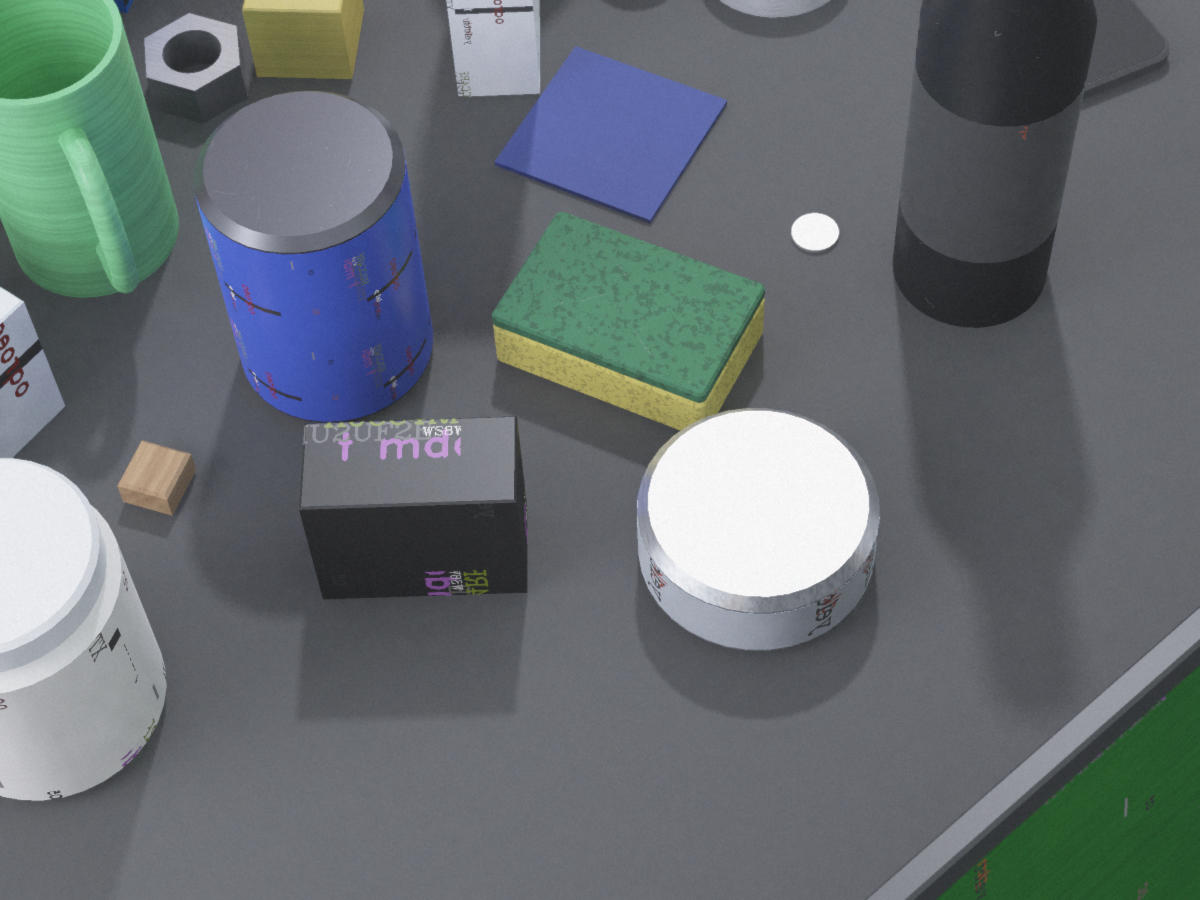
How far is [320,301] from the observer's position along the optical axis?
2.654 feet

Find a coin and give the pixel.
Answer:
[815,233]

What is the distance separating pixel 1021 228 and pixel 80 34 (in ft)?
1.185

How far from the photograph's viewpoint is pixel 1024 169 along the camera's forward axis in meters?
0.814

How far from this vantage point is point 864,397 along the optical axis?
0.873 m

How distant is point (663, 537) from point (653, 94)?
23.8 centimetres

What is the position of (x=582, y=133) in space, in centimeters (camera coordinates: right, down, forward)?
(-0.7, -13.0, 94.8)

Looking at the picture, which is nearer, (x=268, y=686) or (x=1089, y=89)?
(x=268, y=686)

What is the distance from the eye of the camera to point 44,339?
0.902m

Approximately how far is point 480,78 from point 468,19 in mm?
34

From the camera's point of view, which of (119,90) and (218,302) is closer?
(119,90)

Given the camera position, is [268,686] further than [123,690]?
Yes

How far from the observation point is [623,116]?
3.126 ft

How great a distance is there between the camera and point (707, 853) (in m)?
0.772

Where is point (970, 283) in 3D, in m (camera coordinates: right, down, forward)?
(0.139, -0.062, 0.867)

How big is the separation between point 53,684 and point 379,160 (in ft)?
0.695

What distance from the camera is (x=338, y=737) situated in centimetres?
80.1

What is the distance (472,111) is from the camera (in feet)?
3.151
